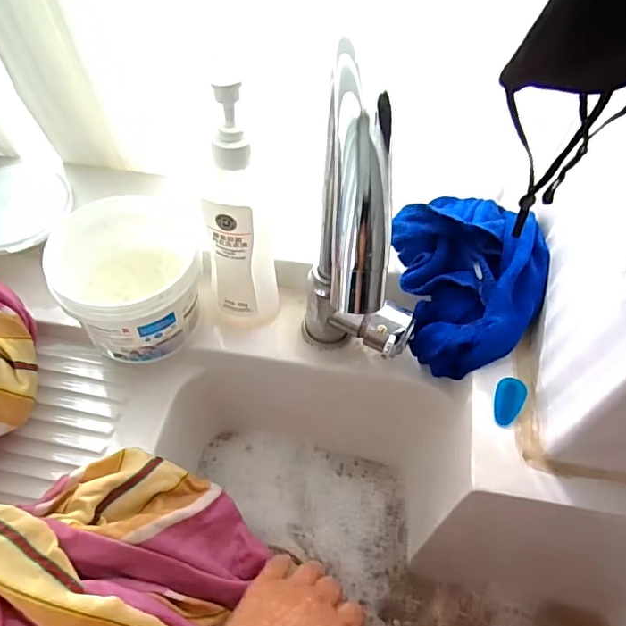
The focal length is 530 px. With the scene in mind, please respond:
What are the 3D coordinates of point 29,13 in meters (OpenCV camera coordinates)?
(-0.233, -0.246, 0.438)

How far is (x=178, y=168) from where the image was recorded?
1.917ft

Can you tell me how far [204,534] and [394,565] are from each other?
20.3 cm

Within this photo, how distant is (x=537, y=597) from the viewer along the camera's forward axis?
0.506 meters

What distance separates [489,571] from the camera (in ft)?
1.685

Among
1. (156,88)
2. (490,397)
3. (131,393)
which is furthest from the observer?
(156,88)

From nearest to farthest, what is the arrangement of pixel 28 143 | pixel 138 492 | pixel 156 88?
pixel 138 492 → pixel 156 88 → pixel 28 143

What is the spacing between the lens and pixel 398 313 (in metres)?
0.449

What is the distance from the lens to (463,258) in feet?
1.512

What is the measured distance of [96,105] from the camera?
0.515 metres

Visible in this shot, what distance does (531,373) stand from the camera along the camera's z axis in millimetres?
442

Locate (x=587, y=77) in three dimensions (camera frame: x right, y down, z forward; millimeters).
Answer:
(127, -109, 262)

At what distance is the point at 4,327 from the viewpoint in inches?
16.74

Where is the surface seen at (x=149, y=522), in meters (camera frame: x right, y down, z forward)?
(-0.118, 0.151, 0.370)

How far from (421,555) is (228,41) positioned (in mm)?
531

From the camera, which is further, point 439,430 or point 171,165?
point 171,165

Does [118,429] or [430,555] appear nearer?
[118,429]

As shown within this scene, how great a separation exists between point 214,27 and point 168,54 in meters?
0.051

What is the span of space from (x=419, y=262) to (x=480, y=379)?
111mm

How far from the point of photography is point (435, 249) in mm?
465

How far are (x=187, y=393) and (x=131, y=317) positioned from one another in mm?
121

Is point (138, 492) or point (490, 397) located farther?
point (490, 397)

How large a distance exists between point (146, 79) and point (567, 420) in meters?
0.476
